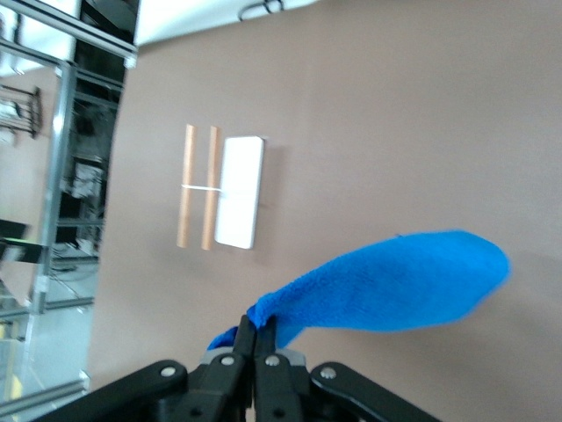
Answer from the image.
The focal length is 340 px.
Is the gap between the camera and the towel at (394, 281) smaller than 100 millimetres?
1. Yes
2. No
2. No
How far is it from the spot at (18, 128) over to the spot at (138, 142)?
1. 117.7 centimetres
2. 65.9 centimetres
1. 117.7 centimetres
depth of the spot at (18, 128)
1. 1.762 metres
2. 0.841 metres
1. 1.762 metres
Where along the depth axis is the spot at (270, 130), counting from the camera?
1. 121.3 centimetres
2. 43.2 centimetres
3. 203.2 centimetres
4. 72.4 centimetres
4. 72.4 centimetres
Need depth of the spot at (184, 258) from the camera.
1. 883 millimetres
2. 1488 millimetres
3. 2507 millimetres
1. 883 millimetres
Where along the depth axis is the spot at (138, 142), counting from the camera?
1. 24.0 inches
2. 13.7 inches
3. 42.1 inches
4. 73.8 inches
3. 42.1 inches
